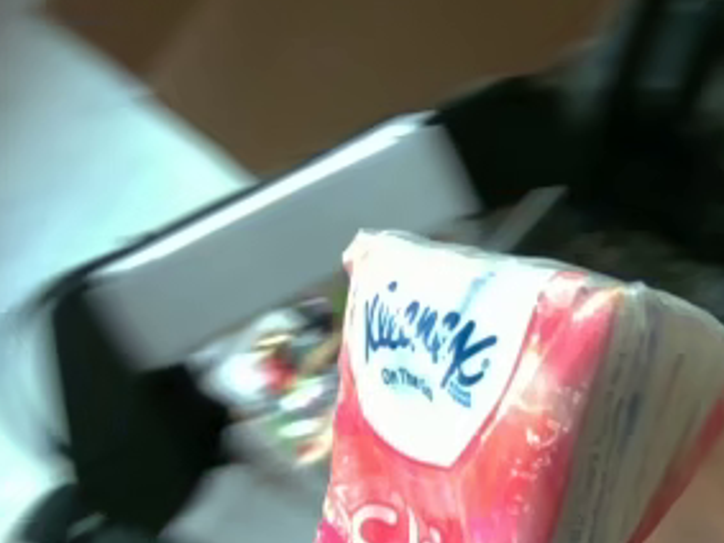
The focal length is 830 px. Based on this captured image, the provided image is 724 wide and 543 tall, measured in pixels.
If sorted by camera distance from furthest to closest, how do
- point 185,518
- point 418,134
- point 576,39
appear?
point 576,39 → point 185,518 → point 418,134

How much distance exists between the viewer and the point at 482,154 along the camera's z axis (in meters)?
0.401

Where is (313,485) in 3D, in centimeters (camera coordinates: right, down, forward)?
(-2.5, 12.0, 47.5)

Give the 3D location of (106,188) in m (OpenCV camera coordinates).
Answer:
(-0.839, -0.276, 3.058)

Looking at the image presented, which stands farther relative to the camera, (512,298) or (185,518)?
(185,518)

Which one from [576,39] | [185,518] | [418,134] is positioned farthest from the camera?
[576,39]

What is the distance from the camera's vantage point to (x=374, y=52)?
97.8 centimetres

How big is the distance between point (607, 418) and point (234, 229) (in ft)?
1.126

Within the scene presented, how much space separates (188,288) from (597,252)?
0.729 ft

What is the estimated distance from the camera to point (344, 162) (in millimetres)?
408

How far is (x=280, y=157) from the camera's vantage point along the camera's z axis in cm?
102.9

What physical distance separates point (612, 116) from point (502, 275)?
1.123 ft

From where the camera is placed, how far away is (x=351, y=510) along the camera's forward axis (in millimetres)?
119

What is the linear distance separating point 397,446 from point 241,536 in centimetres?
36.7

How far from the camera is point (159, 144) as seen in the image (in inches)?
118.67

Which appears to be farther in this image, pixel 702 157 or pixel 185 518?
pixel 185 518

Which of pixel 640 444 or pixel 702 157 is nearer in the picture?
pixel 640 444

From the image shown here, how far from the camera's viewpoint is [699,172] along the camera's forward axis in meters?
0.406

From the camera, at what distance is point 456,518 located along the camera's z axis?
0.308 ft

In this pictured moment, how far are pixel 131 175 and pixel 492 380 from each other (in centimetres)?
307.0

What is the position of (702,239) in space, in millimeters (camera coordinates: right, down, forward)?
(177, -18, 410)

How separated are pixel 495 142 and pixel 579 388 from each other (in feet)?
1.081

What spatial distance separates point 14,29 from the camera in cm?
293.0
